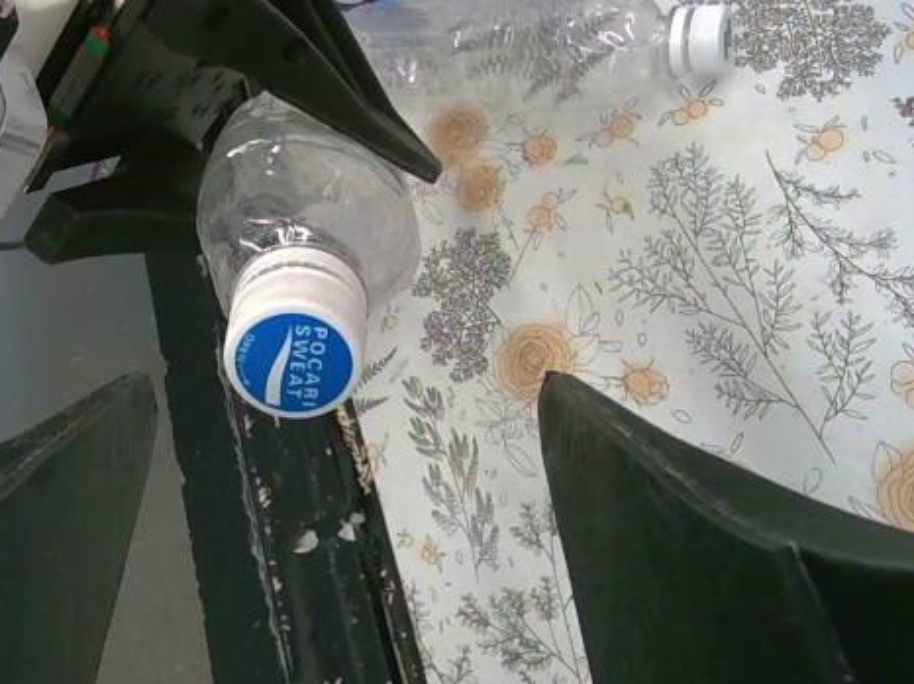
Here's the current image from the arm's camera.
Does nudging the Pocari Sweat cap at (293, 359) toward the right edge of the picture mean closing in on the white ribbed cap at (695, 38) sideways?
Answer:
yes
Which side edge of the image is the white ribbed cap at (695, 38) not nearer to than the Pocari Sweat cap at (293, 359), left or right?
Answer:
left
